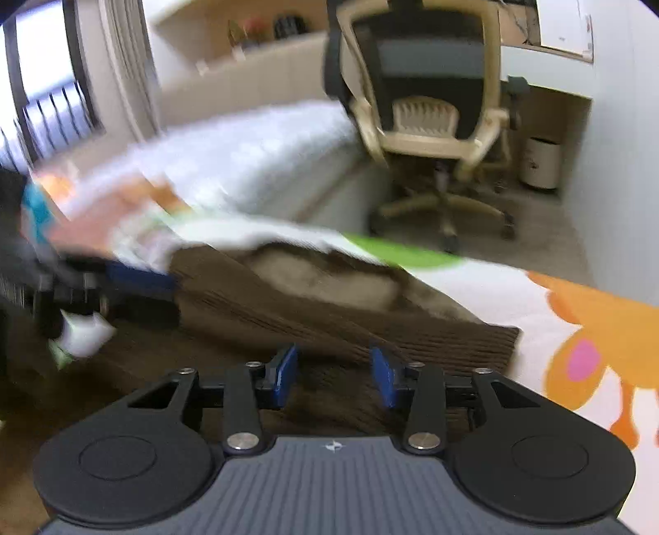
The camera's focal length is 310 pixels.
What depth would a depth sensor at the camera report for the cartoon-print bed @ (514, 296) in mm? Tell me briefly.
Roughly 201 millimeters.
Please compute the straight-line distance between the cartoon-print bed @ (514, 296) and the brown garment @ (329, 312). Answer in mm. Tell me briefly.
Looks like 138 millimeters.
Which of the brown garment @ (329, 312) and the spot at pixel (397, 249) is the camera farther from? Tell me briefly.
The spot at pixel (397, 249) is the farther one.
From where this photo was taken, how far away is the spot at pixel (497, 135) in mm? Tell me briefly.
The spot at pixel (497, 135) sits about 706 millimeters away.
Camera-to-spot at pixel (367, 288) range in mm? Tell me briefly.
Close to 235 millimeters.
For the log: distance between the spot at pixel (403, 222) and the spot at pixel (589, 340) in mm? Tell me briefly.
Estimated: 1097 millimeters.
